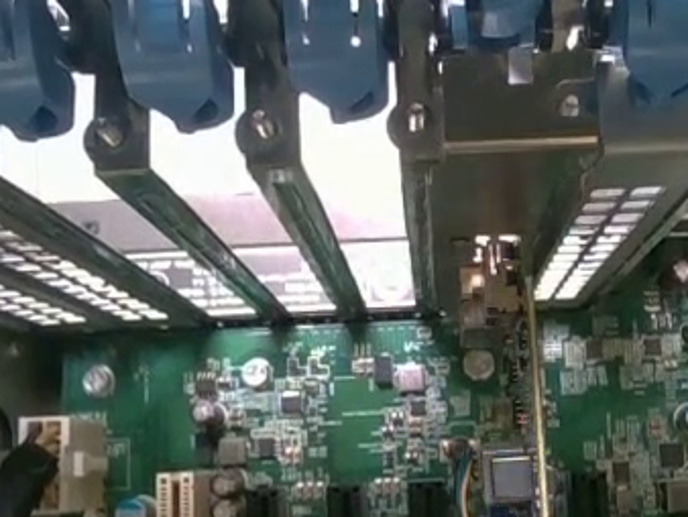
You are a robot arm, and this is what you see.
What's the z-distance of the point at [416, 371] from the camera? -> That's 21 centimeters.
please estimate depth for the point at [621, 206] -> Estimated at 13 centimeters.
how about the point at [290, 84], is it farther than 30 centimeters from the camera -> no
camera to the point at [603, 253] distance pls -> It's roughly 16 centimeters from the lens.
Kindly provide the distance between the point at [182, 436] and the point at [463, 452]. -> Looks like 7 centimeters.
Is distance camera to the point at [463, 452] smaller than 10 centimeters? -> no
